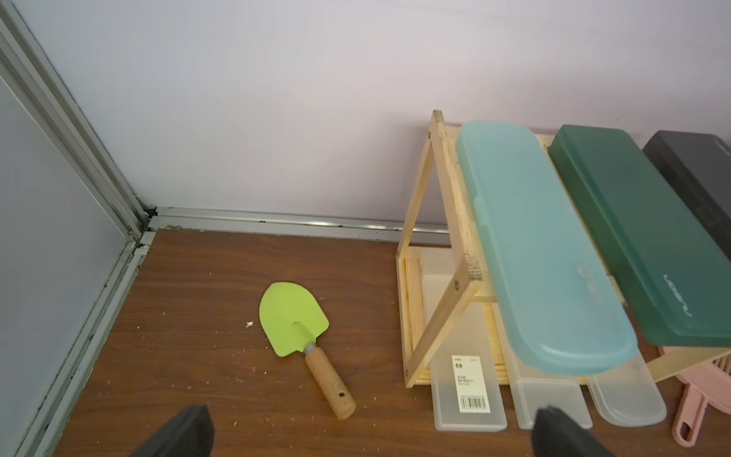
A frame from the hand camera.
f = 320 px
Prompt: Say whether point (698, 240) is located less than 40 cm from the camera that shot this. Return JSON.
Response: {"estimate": true}

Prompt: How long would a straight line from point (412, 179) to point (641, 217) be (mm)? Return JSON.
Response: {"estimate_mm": 287}

